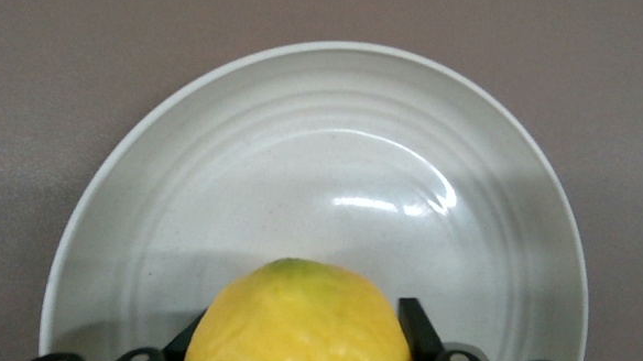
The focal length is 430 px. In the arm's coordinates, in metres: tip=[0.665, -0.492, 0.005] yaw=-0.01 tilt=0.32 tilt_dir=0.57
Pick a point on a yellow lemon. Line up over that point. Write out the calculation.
Yellow lemon: pixel (296, 331)
Where the gripper would land: (317, 326)
Gap right in the picture ≈ -0.017 m
Gap up in the picture ≈ 0.016 m
Picture right, in the arm's axes = (cos(yaw), sin(yaw)) = (cos(-0.01), sin(-0.01)) = (1.000, -0.010)
Picture up, in the arm's axes = (-sin(yaw), cos(yaw)) = (0.010, 1.000)
Move = gap right × picture right + gap up × picture up = -0.017 × (1.000, -0.010) + 0.016 × (0.010, 1.000) = (-0.017, 0.016) m
Target = tip + move = (0.665, -0.492) + (-0.017, 0.016) = (0.648, -0.476) m
Distance to move = √((-0.017)² + 0.016²) = 0.023 m
Lined up already (within 0.02 m)? 0.023 ≥ 0.02, so no
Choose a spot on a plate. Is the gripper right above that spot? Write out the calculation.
Plate: pixel (319, 140)
Where the gripper would land: (317, 326)
Gap right in the picture ≈ 0.001 m
Gap up in the picture ≈ 0.073 m
Picture right, in the arm's axes = (cos(yaw), sin(yaw)) = (cos(-0.01), sin(-0.01)) = (1.000, -0.010)
Picture up, in the arm's axes = (-sin(yaw), cos(yaw)) = (0.010, 1.000)
Move = gap right × picture right + gap up × picture up = 0.001 × (1.000, -0.010) + 0.073 × (0.010, 1.000) = (0.002, 0.073) m
Target = tip + move = (0.665, -0.492) + (0.002, 0.073) = (0.667, -0.419) m
Distance to move = √(0.002² + 0.073²) = 0.073 m
Lined up (within 0.02 m)? 0.073 ≥ 0.02, so no
